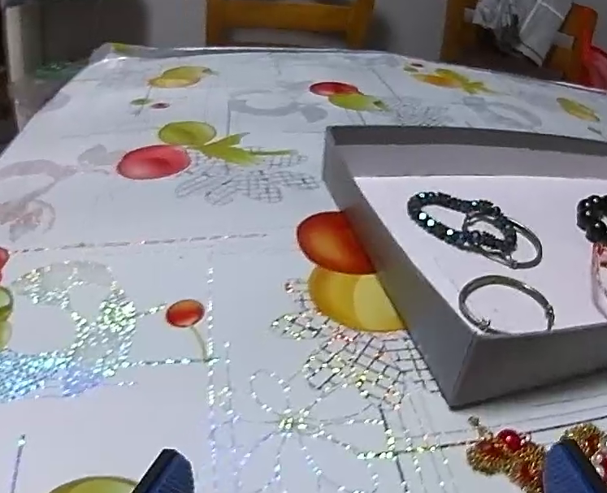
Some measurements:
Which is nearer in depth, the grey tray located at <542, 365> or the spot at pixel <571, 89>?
The grey tray located at <542, 365>
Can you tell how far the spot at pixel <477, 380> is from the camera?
16.7 centimeters
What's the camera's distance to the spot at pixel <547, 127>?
49.1 centimeters
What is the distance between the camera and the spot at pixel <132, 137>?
37.2 centimeters
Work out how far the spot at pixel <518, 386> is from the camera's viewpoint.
17.8 centimeters
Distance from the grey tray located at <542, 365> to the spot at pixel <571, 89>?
65.6 centimeters
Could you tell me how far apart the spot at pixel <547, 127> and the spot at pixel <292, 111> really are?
27.8 centimeters
